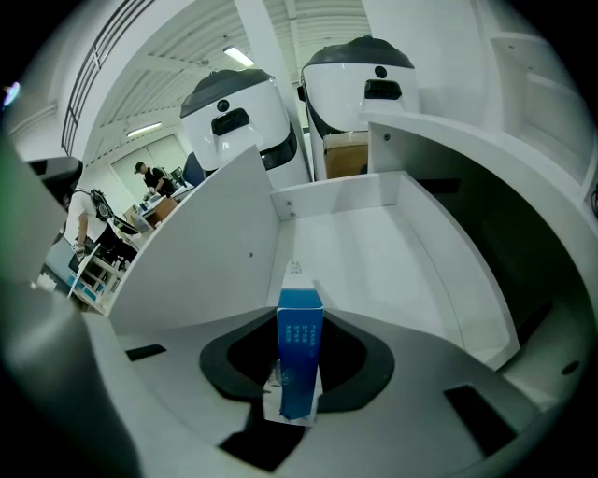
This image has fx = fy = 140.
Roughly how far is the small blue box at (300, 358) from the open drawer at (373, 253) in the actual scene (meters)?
0.209 m
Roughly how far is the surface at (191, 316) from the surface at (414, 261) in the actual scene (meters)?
0.300 m
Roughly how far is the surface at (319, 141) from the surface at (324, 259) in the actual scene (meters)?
0.618 m
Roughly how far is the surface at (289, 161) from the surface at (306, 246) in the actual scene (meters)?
0.535 m
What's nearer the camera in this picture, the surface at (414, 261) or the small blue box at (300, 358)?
The small blue box at (300, 358)
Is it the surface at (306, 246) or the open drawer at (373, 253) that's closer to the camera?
The open drawer at (373, 253)
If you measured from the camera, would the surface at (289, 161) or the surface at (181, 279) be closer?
The surface at (181, 279)
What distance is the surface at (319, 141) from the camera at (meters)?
0.599 m
